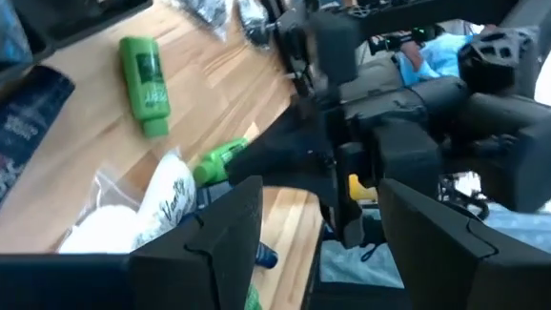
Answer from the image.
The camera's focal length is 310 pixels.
Which direction, left or right, aligns the end effector with the green tube? left
how far in front of the tool tip is the green tube, along the approach
Round it. 21cm
